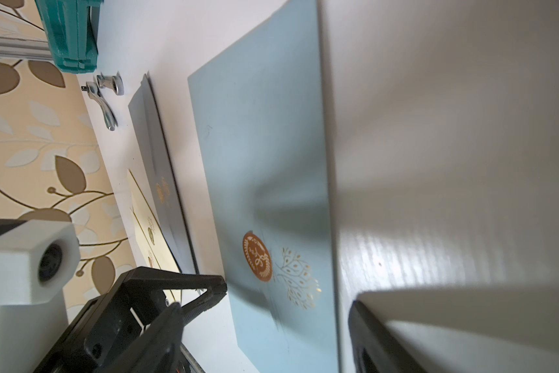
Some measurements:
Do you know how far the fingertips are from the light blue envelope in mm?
96
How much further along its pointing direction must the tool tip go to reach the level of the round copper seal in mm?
48
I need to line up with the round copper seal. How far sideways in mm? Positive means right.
-6
